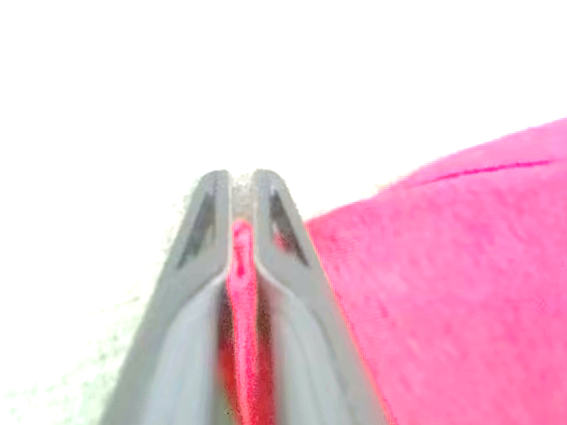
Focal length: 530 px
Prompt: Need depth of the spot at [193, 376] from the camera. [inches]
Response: 2.6

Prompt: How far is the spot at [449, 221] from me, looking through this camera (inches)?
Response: 3.9

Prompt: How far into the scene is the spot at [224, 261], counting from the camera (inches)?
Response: 3.1

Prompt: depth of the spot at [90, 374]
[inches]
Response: 3.2

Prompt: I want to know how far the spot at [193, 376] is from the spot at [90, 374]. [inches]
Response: 0.9

